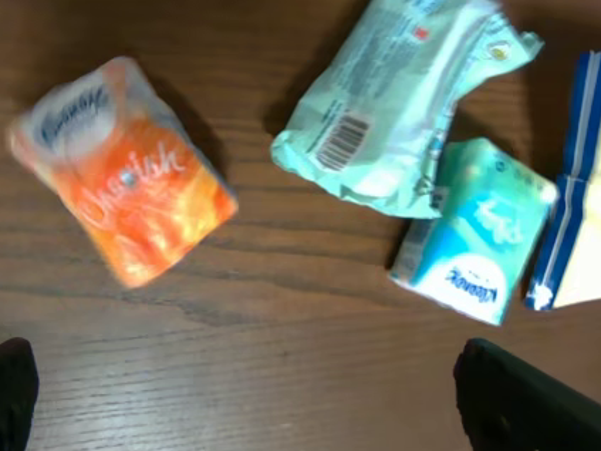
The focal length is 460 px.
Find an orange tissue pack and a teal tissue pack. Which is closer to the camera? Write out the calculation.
Orange tissue pack: at (125, 170), depth ≈ 15.9 cm
Teal tissue pack: at (475, 228), depth ≈ 20.2 cm
Depths: 15.9 < 20.2
Closer to the camera: orange tissue pack
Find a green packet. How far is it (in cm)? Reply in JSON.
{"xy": [395, 81], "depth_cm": 18.3}
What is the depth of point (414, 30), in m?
0.19
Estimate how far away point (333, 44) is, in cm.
20.8
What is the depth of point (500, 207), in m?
0.20
